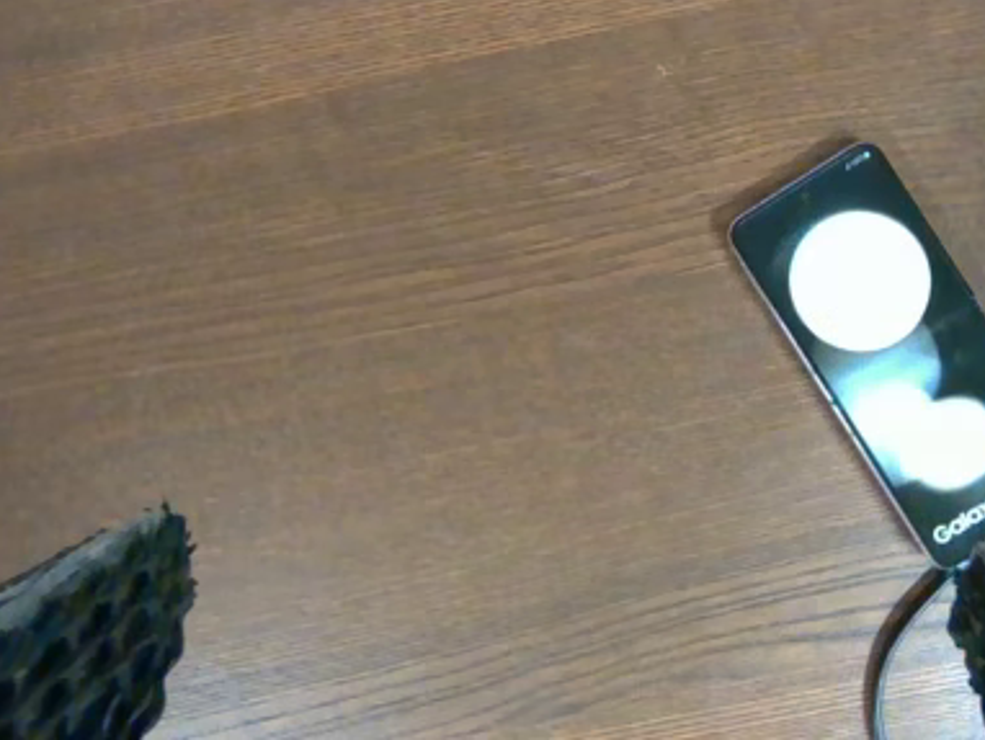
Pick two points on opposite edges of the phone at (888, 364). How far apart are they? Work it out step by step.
True span ≈ 7.1 cm
Endpoints: (831, 401), (979, 308)
Span in pixels = sqrt((979 - 831)^2 + (401 - 308)^2) = 175 px
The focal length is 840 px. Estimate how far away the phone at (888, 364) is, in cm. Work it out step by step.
Distance from the camera = focal length * true span / span in pixels = 840 * 7.1 / 175 = 34.1 cm
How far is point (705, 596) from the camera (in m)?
0.344
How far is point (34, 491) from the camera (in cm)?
35.0
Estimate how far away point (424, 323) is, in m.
0.348
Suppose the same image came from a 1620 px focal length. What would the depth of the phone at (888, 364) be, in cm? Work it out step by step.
Distance from the camera = focal length * true span / span in pixels = 1620 * 7.1 / 175 = 65.7 cm
